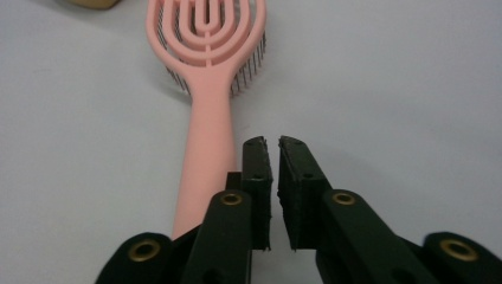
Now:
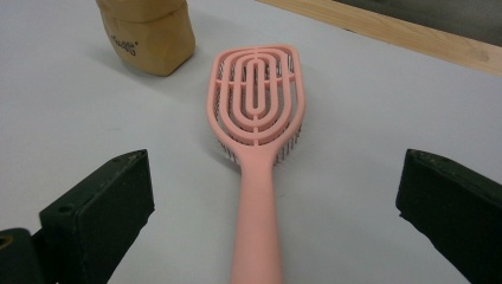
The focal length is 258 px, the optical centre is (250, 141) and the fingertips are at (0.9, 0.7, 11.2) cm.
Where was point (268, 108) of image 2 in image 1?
[222, 22]
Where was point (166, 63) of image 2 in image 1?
out of view
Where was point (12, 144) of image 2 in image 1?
out of view
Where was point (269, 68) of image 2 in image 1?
out of view
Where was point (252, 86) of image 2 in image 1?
[203, 1]
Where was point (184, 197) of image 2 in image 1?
[127, 136]
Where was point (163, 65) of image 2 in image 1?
out of view
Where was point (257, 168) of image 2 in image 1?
[210, 91]
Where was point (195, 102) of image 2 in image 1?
[141, 34]
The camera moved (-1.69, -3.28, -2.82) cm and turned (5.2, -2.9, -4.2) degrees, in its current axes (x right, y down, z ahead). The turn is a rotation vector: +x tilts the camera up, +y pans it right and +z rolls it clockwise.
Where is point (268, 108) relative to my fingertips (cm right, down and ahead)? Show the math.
Same point in image 1: (222, 22)
Lens distortion: small
Corrected for the turn = (222, 22) rotated by (-5.2, 2.9, 4.2) degrees = (244, 48)
Disparity in y = 48 - 108 = -60 px
Pixels from centre = 48 - 141 = -93 px
Depth = (focal length * move down - pixels from centre * move ahead) / disparity = (258 * (-3.28) - (-93) * (-2.82)) / (-60) = (-846.24 - 262.26) / (-60) = -1108.5 / (-60) = 18.5 cm
Right of the camera = (x - centre x) * depth / focal length = (268 - 250) * 18.5 / 258 = 1.3 cm
Down from the camera = (y - centre y) * depth / focal length = (108 - 141) * 18.5 / 258 = -2.4 cm
From the fingertips = (right, down, depth) - fingertips = (1.3, -2.4, 18.5) - (0.9, 0.7, 11.2) = (0.4, -3.1, 7.3) cm
Is that point where the fingertips would close? no
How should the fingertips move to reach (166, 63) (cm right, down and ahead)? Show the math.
Same point in image 1: out of view, so can't triangulate
Estimated depth: about 24.3 cm
Right of the camera = (x - centre x) * depth / focal length = (166 - 250) * 24.3 / 258 = -7.9 cm
Down from the camera = (y - centre y) * depth / focal length = (63 - 141) * 24.3 / 258 = -7.3 cm
From the fingertips = (right, down, depth) - fingertips = (-7.9, -7.3, 24.3) - (0.9, 0.7, 11.2) = (-8.8, -8.0, 13.1) cm
Is that point where the fingertips would close? no
